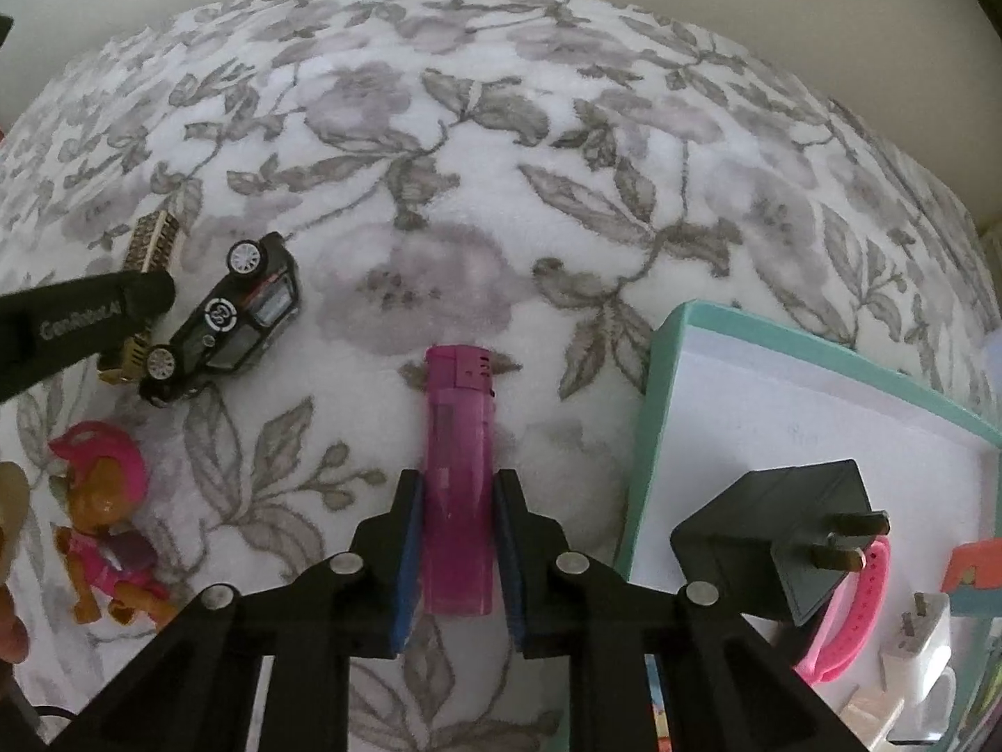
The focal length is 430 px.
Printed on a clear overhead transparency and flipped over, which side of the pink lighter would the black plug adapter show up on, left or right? Left.
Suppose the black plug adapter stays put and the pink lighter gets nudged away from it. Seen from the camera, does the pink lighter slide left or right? Left.
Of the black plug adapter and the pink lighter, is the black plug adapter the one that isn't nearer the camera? No.
